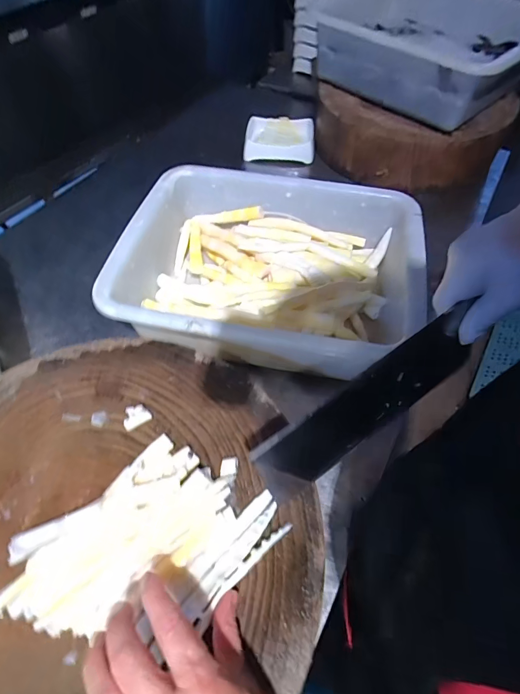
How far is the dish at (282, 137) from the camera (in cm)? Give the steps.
Edges: (244, 139), (314, 143)
True size ≈ 15.2 cm
Size in pixels = √((314 - 244)² + (143 - 139)²) = 70 px
Focal length ≈ 370 px
Depth = focal length × true size / size in pixels = 370 × 15.2 / 70 = 80.3 cm
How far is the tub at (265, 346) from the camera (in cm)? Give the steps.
Edges: (100, 270), (427, 320)
True size ≈ 48.2 cm
Size in pixels = √((427 - 100)² + (320 - 270)²) = 331 px
Depth = focal length × true size / size in pixels = 370 × 48.2 / 331 = 53.9 cm
